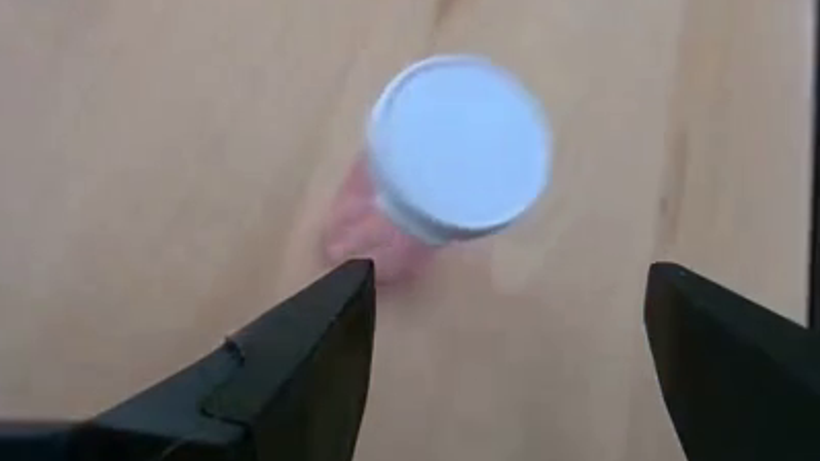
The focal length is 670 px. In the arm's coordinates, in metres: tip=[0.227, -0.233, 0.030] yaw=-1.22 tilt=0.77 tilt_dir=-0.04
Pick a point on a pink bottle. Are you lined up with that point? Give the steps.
Pink bottle: pixel (426, 194)
Going straight down, the gripper lands at: (426, 333)
Error right in the picture ≈ -0.024 m
Error up in the picture ≈ 0.007 m
Picture right, in the arm's axes = (cos(yaw), sin(yaw)) = (cos(-1.22), sin(-1.22)) = (0.344, -0.939)
Picture up, in the arm's axes = (-sin(yaw), cos(yaw)) = (0.939, 0.344)
Move = error right × picture right + error up × picture up = -0.024 × (0.344, -0.939) + 0.007 × (0.939, 0.344) = (-0.002, 0.025) m
New position = tip + move = (0.227, -0.233) + (-0.002, 0.025) = (0.225, -0.208) m
Length of the move = √((-0.002)² + 0.025²) = 0.025 m
Lined up (within 0.02 m)? 0.025 ≥ 0.02, so no
